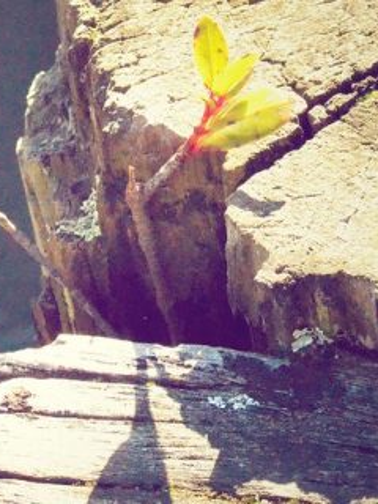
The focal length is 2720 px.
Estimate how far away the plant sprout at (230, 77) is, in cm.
76.5
